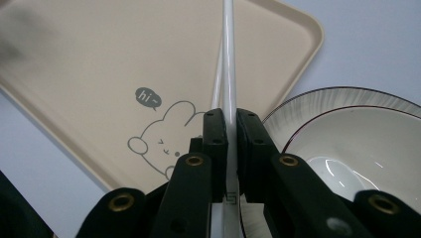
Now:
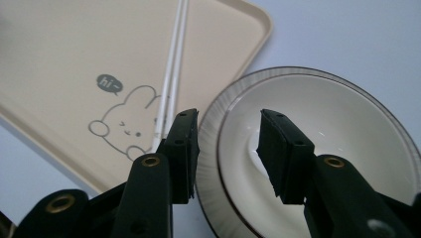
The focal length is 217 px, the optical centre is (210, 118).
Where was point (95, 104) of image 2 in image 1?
[134, 119]
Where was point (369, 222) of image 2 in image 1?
on the gripper
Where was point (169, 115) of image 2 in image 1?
hidden
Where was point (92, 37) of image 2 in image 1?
[131, 47]
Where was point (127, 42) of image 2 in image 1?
[166, 53]
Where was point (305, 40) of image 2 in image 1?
[360, 52]
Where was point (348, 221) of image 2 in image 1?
on the gripper
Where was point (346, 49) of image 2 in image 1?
[411, 62]
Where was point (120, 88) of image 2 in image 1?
[159, 103]
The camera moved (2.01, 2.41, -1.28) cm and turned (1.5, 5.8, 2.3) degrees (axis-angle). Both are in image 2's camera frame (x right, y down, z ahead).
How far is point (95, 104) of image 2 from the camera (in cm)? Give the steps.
Same point in image 1: (134, 119)
Lens distortion: small
With the camera's turn undone = (134, 119) rotated by (-1.5, -5.8, -2.3) degrees = (109, 128)
Disparity in y = 128 − 104 = 24 px
Pixels from centre = 128 − 118 = 10 px
Depth = (focal length × move down − pixels from centre × move ahead) / disparity = (217 × 2.41 − 10 × (-1.28)) / 24 = (522.97 − (-12.8)) / 24 = 535.77 / 24 = 22.3 cm
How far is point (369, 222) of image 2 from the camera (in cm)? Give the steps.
Same point in image 1: it moves with the camera, so can't triangulate
Depth by eye ≈ 4.7 cm
